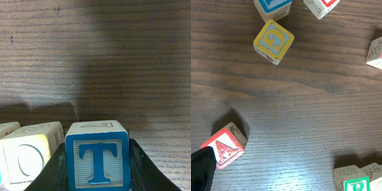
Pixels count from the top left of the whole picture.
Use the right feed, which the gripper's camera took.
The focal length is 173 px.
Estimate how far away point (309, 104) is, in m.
0.205
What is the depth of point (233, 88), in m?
0.190
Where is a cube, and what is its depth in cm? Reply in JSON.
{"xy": [224, 146], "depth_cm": 16.1}
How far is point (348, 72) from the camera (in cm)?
21.3
